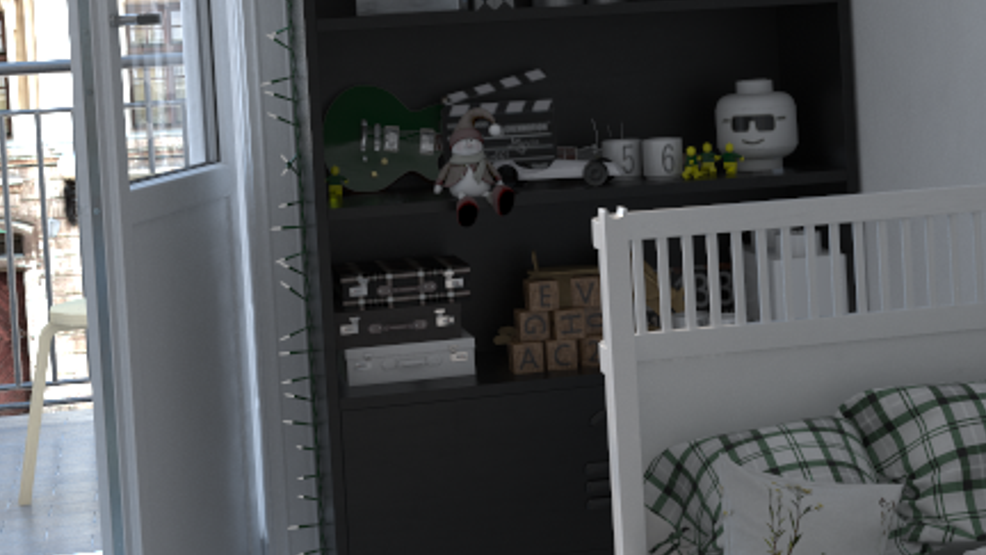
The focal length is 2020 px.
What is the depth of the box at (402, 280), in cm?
342.8
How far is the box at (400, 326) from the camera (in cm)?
342.4
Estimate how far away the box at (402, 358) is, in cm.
343.0
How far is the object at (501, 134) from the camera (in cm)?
353.8
